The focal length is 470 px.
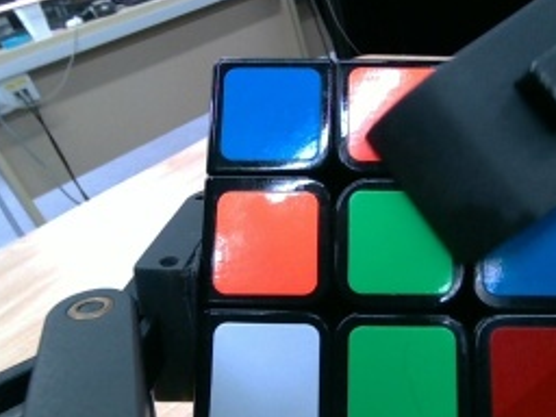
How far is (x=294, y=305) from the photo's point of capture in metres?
0.074

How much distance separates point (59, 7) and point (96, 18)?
234 millimetres

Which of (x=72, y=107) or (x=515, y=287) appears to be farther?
(x=72, y=107)

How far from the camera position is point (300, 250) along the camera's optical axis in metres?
0.074

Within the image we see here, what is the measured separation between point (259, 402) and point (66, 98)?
159.7 centimetres

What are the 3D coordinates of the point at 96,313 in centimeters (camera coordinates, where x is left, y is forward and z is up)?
(2.7, 7.4, -1.6)

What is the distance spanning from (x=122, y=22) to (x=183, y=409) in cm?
150.9

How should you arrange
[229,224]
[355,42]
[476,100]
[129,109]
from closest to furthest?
[476,100] → [229,224] → [355,42] → [129,109]

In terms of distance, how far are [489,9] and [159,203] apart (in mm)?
1136

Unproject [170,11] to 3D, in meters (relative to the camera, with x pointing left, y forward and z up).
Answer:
(0.347, 1.590, 0.645)

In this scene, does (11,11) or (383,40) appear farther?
(11,11)

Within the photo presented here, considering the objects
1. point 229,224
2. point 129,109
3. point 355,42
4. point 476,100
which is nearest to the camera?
point 476,100

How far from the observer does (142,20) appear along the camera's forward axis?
5.086ft

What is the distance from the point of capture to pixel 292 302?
0.242 ft

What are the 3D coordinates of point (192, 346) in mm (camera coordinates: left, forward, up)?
(13, 76, -22)

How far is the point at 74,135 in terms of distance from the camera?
5.033ft

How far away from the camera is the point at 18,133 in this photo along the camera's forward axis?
4.763 ft

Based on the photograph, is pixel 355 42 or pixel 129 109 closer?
pixel 355 42

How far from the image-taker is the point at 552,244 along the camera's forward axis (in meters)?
0.067

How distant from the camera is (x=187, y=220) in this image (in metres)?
0.091

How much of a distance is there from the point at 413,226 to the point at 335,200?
13 millimetres

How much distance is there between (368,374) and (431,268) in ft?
0.062

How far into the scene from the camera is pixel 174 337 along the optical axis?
7.7cm
